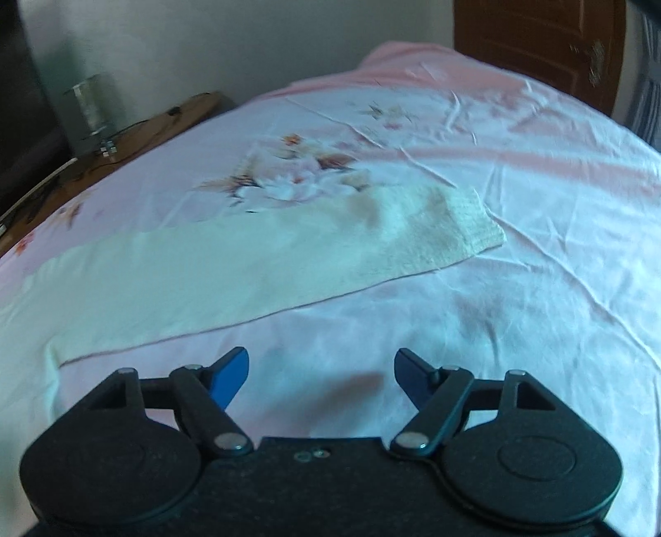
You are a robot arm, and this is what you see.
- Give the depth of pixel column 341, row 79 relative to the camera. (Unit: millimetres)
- 478 mm.
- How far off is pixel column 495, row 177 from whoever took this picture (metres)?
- 0.251 m.
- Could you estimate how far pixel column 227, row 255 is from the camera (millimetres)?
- 233 mm.
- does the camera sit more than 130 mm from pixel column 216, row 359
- Yep.
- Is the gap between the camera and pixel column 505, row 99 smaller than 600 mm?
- Yep.
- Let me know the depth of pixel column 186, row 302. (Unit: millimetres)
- 209 mm.
